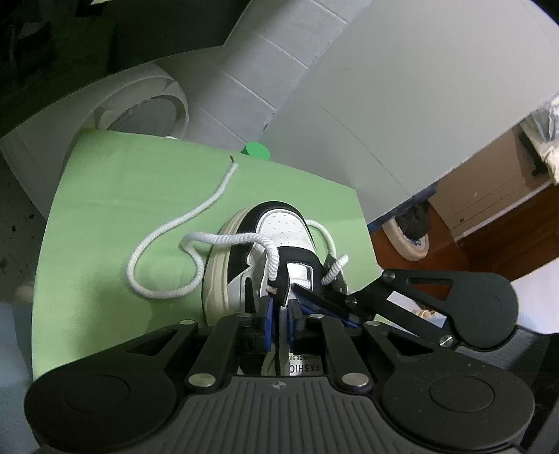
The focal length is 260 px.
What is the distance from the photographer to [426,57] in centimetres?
25.5

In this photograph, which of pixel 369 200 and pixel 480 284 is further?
pixel 369 200

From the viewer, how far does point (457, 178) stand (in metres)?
1.468

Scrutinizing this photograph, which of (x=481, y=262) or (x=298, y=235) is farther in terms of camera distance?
(x=481, y=262)

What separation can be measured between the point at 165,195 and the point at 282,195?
158mm

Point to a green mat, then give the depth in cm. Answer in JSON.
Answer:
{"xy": [104, 209], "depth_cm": 21.4}

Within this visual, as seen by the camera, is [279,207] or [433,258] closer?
[279,207]

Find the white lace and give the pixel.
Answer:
[223, 239]

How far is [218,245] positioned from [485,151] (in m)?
1.832

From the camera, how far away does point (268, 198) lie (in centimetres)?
33.6

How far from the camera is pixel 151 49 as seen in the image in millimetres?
207

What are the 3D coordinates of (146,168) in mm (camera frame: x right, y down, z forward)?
(-151, -85, 257)

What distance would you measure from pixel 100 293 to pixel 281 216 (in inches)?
7.04

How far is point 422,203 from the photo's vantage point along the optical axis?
127.2 centimetres

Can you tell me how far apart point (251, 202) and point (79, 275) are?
0.214 meters

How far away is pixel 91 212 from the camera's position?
20.4 centimetres

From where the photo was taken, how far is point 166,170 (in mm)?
270

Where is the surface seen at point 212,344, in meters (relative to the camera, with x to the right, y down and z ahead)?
(-0.022, 0.032, 0.077)

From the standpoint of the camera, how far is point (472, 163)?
4.383 feet

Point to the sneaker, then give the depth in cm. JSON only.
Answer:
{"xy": [279, 227], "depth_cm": 22.7}
